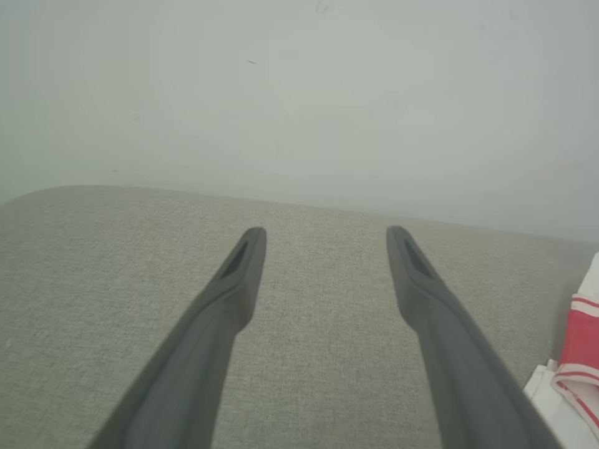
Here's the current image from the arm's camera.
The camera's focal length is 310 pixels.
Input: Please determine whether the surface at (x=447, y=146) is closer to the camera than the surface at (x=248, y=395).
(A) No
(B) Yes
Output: (A) No
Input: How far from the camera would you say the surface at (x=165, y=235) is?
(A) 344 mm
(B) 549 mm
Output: (A) 344 mm
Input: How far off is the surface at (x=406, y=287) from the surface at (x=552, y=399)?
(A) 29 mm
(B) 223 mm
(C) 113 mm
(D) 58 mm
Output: (B) 223 mm
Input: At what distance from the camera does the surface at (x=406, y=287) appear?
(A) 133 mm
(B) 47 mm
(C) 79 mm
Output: (C) 79 mm
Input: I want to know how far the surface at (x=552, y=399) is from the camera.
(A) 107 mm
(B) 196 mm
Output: (B) 196 mm
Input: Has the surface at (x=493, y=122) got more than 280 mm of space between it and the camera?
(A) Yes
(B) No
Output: (A) Yes
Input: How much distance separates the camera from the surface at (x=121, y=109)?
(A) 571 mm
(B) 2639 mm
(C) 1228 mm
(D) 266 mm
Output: (A) 571 mm
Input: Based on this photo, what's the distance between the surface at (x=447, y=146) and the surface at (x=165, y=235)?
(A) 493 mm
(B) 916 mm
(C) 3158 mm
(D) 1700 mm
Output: (A) 493 mm
